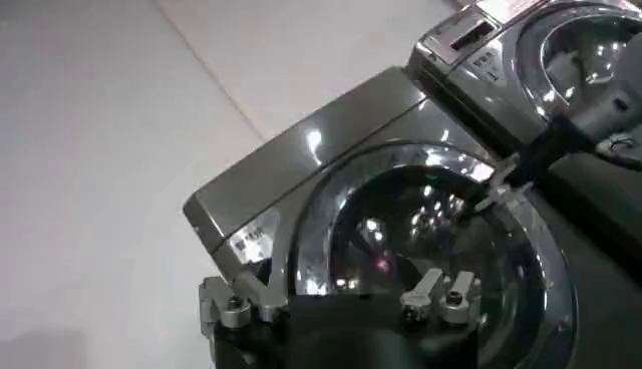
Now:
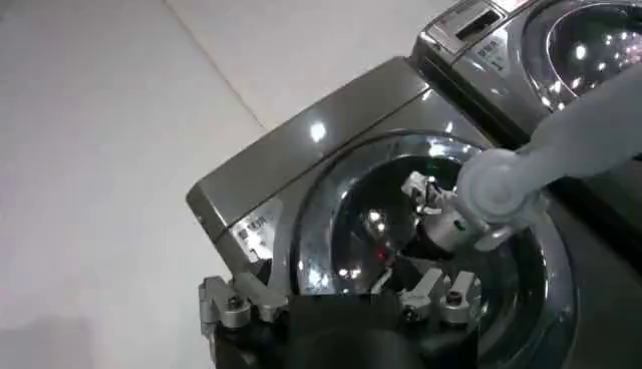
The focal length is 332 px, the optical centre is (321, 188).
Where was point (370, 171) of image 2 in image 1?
[368, 181]
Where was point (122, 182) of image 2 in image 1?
[119, 192]
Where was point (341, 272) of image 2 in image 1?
[339, 282]
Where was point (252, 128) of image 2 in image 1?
[248, 136]
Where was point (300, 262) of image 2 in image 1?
[298, 272]
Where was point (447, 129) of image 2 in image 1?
[444, 139]
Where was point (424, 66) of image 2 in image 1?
[421, 76]
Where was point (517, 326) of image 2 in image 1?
[516, 336]
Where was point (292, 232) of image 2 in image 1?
[290, 242]
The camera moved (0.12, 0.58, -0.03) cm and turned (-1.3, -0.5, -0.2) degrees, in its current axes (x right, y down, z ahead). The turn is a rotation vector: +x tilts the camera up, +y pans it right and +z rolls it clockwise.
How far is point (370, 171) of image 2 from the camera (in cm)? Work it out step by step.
In image 1: (368, 181)
Lens distortion: small
With the camera's turn undone = (368, 181) rotated by (1.3, 0.5, 0.2) degrees = (371, 174)
Shift in y = 174 − 171 = 3 px, too small to triangulate
Depth ≈ 73.1 cm
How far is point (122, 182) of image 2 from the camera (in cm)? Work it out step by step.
In image 1: (119, 192)
Lens distortion: small
With the camera's turn undone = (119, 192) rotated by (1.3, 0.5, 0.2) degrees = (123, 184)
Shift in y = 184 − 182 = 2 px, too small to triangulate
Depth ≈ 165.3 cm
